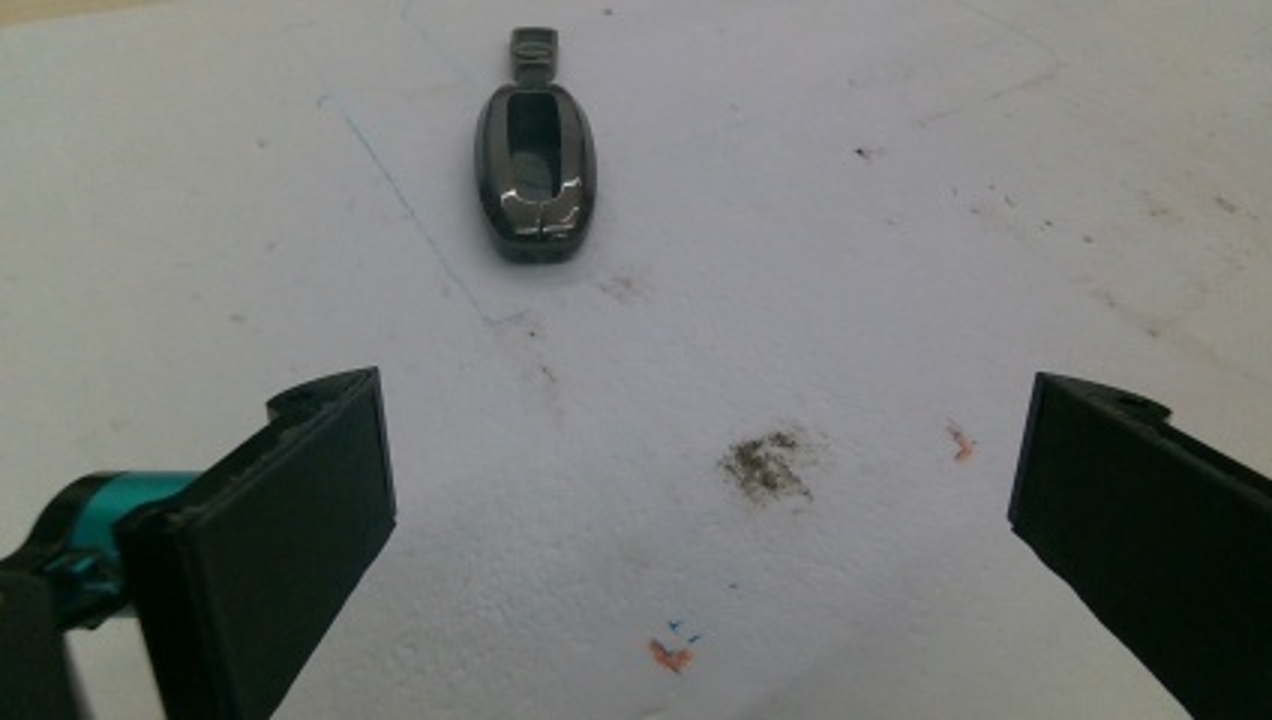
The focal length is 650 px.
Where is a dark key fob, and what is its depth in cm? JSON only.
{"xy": [535, 157], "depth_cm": 22.0}
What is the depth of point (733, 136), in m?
0.265
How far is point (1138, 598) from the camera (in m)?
0.076
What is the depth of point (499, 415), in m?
0.172
